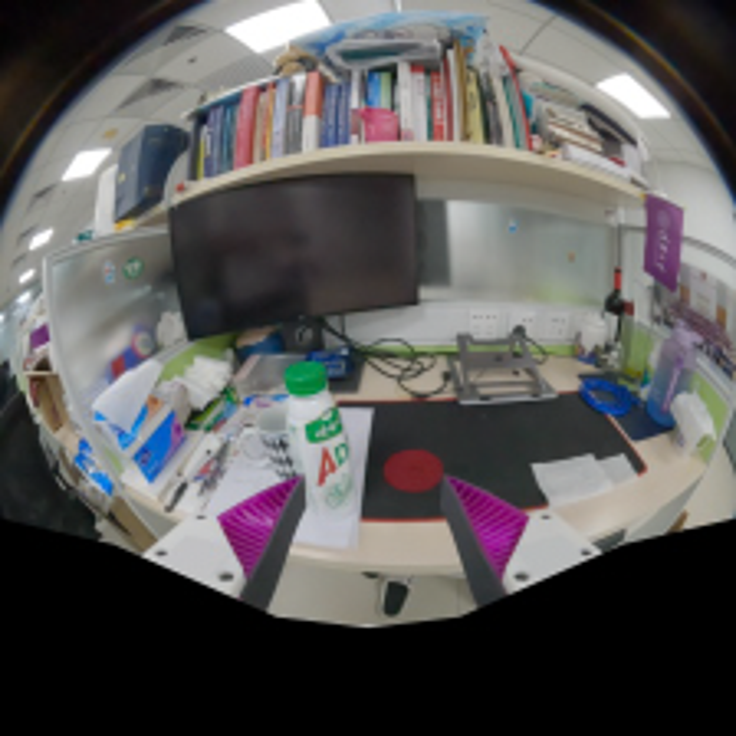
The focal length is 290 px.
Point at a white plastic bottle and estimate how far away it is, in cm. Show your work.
Position in the image: (320, 451)
Opposite edges: (294, 445), (343, 436)
Apparent size = √((343 − 294)² + (445 − 436)²) = 50 px
Real size ≈ 5.7 cm
Depth = focal length × real size ÷ apparent size = 290 × 5.7 ÷ 50 = 33.1 cm
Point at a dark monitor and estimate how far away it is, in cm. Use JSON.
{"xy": [317, 248], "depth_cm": 62.1}
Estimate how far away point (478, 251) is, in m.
0.73
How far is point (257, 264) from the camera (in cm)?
59.9
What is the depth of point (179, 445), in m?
0.50
